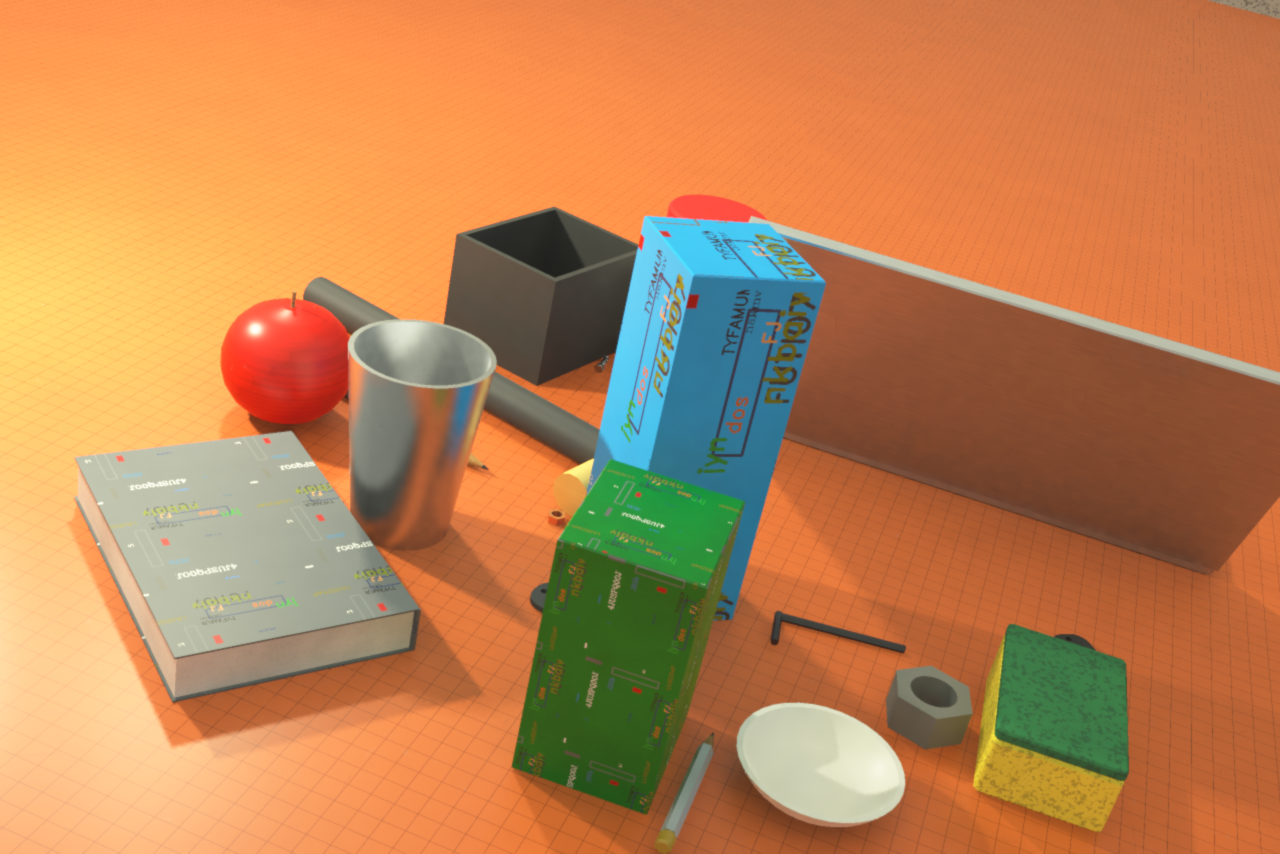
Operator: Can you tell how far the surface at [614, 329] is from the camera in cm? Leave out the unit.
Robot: 104.6
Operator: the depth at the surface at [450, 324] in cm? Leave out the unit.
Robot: 102.1
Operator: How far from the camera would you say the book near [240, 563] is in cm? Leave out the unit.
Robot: 70.9
